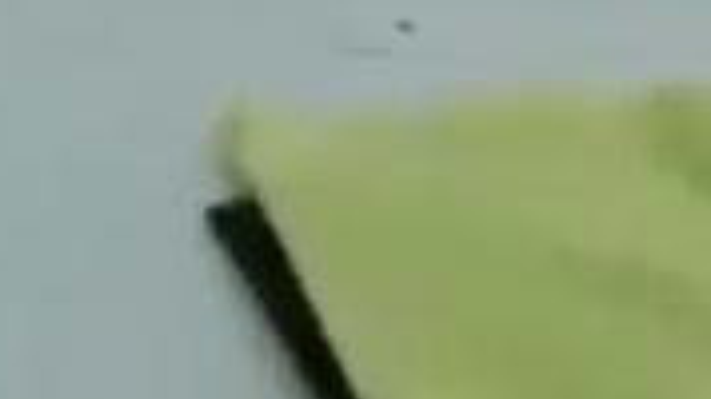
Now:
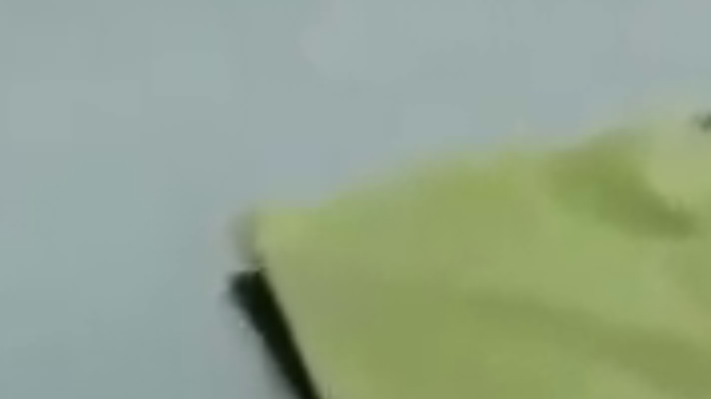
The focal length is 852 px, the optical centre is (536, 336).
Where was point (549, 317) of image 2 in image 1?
out of view
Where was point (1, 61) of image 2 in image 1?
out of view
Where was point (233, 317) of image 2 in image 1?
out of view
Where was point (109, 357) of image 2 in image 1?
out of view
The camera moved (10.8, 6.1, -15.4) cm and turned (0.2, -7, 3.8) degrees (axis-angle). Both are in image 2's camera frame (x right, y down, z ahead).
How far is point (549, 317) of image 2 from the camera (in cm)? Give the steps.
In image 1: out of view, so can't triangulate
Depth by eye ≈ 31.2 cm
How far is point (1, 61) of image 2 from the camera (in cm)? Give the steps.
In image 1: out of view, so can't triangulate
Depth by eye ≈ 46.3 cm
